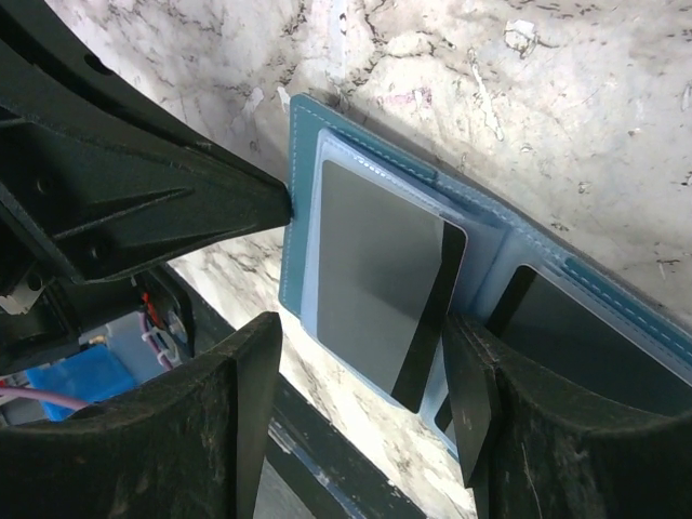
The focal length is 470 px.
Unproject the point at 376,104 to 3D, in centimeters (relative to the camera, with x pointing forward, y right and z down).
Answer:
(14.7, 1.0, -4.9)

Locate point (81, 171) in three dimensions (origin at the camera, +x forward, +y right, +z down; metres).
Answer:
(0.161, -0.086, -0.029)

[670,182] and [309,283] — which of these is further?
[309,283]

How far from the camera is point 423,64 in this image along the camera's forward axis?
0.419 feet

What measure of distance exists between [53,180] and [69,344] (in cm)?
27.9

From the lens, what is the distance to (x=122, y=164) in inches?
6.32

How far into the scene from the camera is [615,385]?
0.362 feet

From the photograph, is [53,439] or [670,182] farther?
[670,182]

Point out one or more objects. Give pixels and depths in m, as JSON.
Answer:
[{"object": "grey credit card", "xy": [377, 271], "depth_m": 0.156}, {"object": "darker card", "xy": [584, 346], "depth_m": 0.114}]

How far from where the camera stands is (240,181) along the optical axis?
17.2 centimetres

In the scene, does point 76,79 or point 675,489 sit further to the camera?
point 76,79

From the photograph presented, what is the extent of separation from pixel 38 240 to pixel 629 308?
0.594 ft

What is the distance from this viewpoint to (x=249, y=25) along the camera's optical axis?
182mm

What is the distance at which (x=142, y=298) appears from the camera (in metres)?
0.438

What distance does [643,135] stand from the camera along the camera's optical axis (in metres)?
0.092

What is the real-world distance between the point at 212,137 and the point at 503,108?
167mm

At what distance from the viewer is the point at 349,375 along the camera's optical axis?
0.229 metres
